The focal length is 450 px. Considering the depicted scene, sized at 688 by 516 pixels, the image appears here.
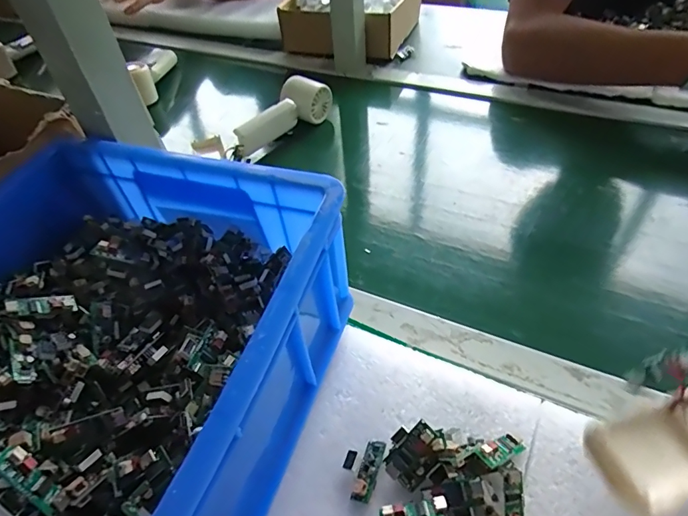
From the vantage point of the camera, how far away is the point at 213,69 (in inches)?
37.98

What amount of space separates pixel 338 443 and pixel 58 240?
0.880ft

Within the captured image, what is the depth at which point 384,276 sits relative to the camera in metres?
0.452

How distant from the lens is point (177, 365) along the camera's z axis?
289 mm

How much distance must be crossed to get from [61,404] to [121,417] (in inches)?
1.75

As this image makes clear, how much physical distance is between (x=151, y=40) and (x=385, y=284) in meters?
0.746

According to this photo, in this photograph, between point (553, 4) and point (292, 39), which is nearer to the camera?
point (553, 4)

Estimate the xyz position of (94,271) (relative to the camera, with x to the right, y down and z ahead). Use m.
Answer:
(-0.187, 0.010, 0.334)

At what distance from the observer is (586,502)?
26.9cm

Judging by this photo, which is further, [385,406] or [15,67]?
[15,67]

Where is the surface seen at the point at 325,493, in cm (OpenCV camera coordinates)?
(-1.2, 15.1, 28.7)

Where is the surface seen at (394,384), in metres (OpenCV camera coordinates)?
(0.038, 0.094, 0.331)

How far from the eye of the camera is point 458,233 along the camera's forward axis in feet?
1.603

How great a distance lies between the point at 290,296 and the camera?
23.9 centimetres

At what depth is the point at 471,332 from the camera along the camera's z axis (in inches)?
15.37

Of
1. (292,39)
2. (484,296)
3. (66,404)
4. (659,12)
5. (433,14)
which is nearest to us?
(66,404)

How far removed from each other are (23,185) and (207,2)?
770mm

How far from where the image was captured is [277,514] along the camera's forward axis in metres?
0.278

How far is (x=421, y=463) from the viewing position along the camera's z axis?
28.7 cm

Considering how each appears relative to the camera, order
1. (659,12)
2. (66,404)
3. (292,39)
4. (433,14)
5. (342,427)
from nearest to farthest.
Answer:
(66,404)
(342,427)
(659,12)
(292,39)
(433,14)

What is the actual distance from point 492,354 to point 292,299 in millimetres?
214

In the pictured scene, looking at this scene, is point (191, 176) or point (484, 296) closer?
point (191, 176)

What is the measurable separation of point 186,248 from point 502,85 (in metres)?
0.568
